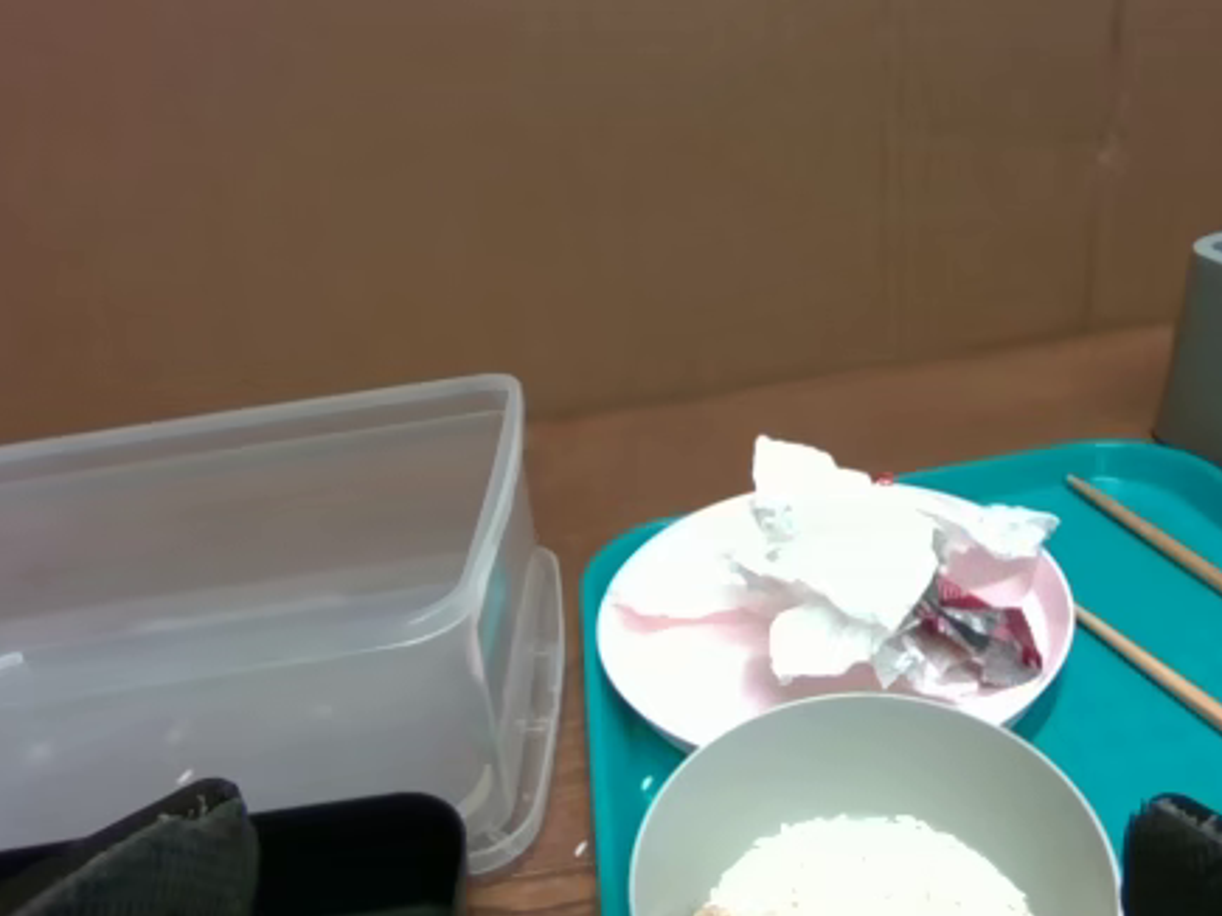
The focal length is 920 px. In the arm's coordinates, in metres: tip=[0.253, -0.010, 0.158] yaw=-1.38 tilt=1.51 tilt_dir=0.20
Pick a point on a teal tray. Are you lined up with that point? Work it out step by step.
Teal tray: at (1125, 740)
Going straight down, the gripper lands: below the image
Gap right in the image ≈ 0.132 m
Gap up in the image ≈ 0.165 m
Image right, in the arm's axes = (cos(yaw), sin(yaw)) = (cos(-1.38), sin(-1.38)) = (0.190, -0.982)
Image up, in the arm's axes = (-sin(yaw), cos(yaw)) = (0.982, 0.190)
Move = gap right × image right + gap up × image up = 0.132 × (0.190, -0.982) + 0.165 × (0.982, 0.190) = (0.187, -0.098) m
New position = tip + move = (0.253, -0.010) + (0.187, -0.098) = (0.440, -0.108) m
Distance to move = √(0.187² + (-0.098)²) = 0.211 m
Lined up (within 0.02 m)? 0.211 ≥ 0.02, so no
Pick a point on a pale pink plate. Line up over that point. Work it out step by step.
Pale pink plate: at (686, 670)
Going straight down, the gripper lands: below the image
Gap right in the image ≈ -0.020 m
Gap up in the image ≈ 0.220 m
Image right, in the arm's axes = (cos(yaw), sin(yaw)) = (cos(-1.38), sin(-1.38)) = (0.190, -0.982)
Image up, in the arm's axes = (-sin(yaw), cos(yaw)) = (0.982, 0.190)
Move = gap right × image right + gap up × image up = -0.020 × (0.190, -0.982) + 0.220 × (0.982, 0.190) = (0.212, 0.061) m
New position = tip + move = (0.253, -0.010) + (0.212, 0.061) = (0.465, 0.051) m
Distance to move = √(0.212² + 0.061²) = 0.221 m
Lined up before moving (within 0.02 m)? 0.221 ≥ 0.02, so no
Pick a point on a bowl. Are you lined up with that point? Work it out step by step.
Bowl: at (863, 754)
Going straight down, the gripper lands: below the image
Gap right in the image ≈ 0.039 m
Gap up in the image ≈ 0.138 m
Image right, in the arm's axes = (cos(yaw), sin(yaw)) = (cos(-1.38), sin(-1.38)) = (0.190, -0.982)
Image up, in the arm's axes = (-sin(yaw), cos(yaw)) = (0.982, 0.190)
Move = gap right × image right + gap up × image up = 0.039 × (0.190, -0.982) + 0.138 × (0.982, 0.190) = (0.143, -0.012) m
New position = tip + move = (0.253, -0.010) + (0.143, -0.012) = (0.396, -0.022) m
Distance to move = √(0.143² + (-0.012)²) = 0.144 m
Lined up (within 0.02 m)? 0.144 ≥ 0.02, so no
